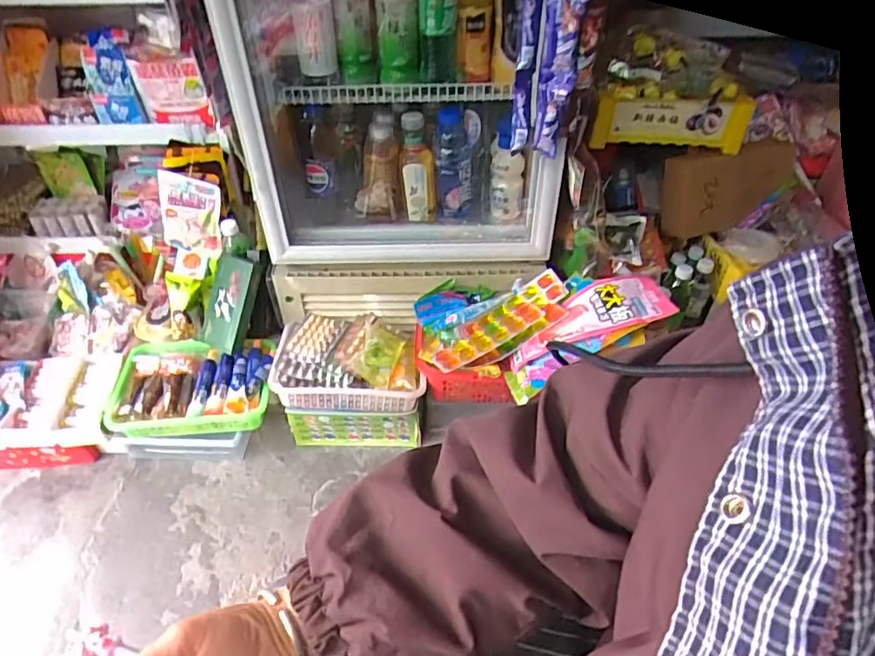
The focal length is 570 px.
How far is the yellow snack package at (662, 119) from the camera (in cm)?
107.4
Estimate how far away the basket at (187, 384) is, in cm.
105.8
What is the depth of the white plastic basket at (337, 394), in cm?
105.7
